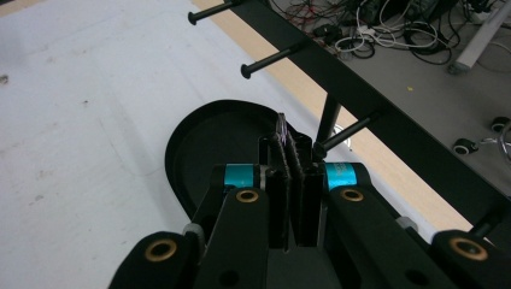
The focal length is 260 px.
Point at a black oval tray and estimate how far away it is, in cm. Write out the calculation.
Position in the image: (199, 139)
Edge pixels: (170, 182), (263, 106)
Size in the image = √((263 - 170)² + (182 - 106)²) = 120 px
True size ≈ 14.8 cm
Distance = focal length · true size / size in the image = 260 · 14.8 / 120 = 32.1 cm
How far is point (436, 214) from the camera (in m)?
0.303
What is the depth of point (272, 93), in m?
0.385
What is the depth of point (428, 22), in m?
1.380
